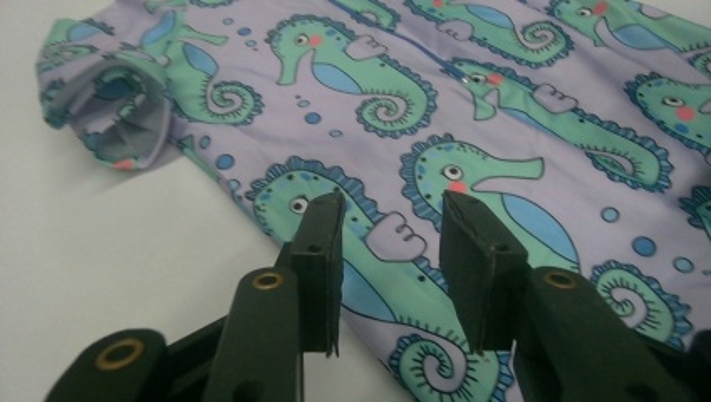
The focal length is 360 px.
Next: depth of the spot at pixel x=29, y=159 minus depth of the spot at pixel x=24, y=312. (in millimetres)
~43 mm

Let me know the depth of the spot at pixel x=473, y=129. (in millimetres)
~177 mm

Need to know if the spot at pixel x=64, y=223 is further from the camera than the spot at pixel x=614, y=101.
no

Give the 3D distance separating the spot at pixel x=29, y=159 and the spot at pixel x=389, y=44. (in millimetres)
~200 mm

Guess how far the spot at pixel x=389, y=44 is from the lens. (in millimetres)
~217 mm

